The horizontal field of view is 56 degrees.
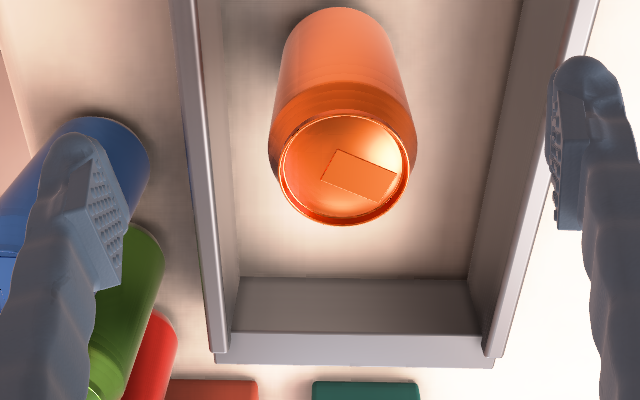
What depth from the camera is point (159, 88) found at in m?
0.320

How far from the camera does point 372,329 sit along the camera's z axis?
35.4cm

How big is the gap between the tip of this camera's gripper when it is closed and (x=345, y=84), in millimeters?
39

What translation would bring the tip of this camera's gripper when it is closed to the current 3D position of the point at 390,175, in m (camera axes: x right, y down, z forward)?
(0.024, 0.008, 0.036)

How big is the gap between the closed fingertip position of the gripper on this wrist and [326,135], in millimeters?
29

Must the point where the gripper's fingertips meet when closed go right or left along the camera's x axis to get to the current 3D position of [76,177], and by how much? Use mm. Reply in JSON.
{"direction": "left", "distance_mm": 65}

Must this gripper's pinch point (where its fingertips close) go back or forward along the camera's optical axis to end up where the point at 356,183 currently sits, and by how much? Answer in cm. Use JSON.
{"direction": "forward", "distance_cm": 3.8}

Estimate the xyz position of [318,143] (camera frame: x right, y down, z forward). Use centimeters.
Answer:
(-0.1, -2.0, 20.7)

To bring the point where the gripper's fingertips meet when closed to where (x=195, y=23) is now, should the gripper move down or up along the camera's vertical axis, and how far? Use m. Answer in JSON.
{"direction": "up", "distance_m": 0.055}

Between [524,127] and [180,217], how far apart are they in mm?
205

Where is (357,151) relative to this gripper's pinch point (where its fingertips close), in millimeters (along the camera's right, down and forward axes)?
(12, 0, 32)

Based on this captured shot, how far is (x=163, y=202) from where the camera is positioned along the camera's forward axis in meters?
0.361

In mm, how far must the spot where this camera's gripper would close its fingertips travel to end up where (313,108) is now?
31

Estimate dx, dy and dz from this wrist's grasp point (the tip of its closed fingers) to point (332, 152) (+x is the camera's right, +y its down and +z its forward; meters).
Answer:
(0.003, 0.000, 0.033)

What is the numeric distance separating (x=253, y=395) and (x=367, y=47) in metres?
0.288

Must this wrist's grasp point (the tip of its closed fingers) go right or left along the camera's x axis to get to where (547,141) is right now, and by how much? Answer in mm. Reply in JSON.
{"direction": "right", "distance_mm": 62}

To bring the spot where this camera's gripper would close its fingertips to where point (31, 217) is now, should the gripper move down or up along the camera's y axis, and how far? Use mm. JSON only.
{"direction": "down", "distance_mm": 21}

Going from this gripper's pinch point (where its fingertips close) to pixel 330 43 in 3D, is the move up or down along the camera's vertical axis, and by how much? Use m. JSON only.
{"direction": "up", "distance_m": 0.047}

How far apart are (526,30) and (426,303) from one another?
172mm

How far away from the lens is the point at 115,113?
0.329 m
